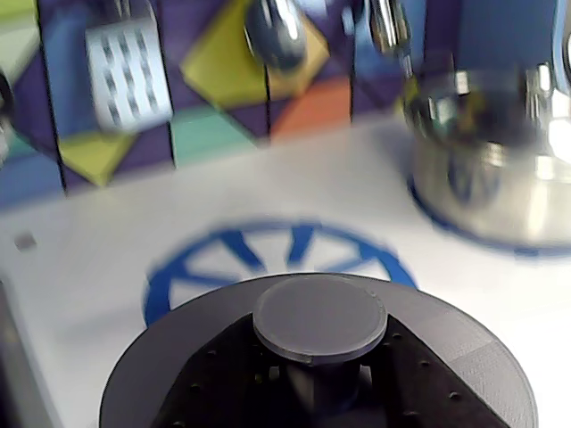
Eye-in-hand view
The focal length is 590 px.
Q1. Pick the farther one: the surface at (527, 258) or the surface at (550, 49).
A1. The surface at (550, 49).

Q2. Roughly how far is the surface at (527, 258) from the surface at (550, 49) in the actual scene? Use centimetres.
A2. Roughly 17.0 centimeters.

